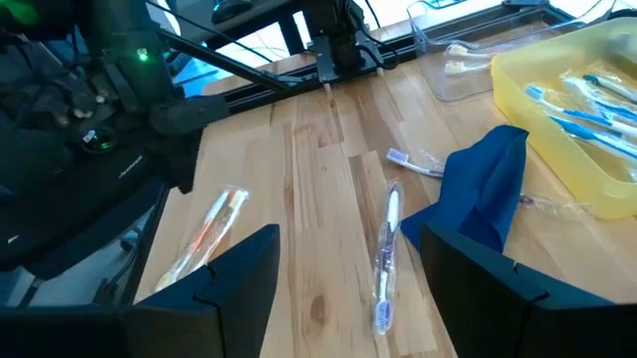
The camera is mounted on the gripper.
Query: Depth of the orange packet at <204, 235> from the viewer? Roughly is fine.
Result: About 0.47 m from the camera.
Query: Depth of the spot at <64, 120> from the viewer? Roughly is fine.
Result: About 0.25 m from the camera.
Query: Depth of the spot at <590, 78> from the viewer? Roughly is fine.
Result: About 0.44 m from the camera.
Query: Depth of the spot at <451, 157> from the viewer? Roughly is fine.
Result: About 0.40 m from the camera.
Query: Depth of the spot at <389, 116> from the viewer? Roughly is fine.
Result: About 0.53 m from the camera.
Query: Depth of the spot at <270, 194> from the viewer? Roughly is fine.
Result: About 0.49 m from the camera.
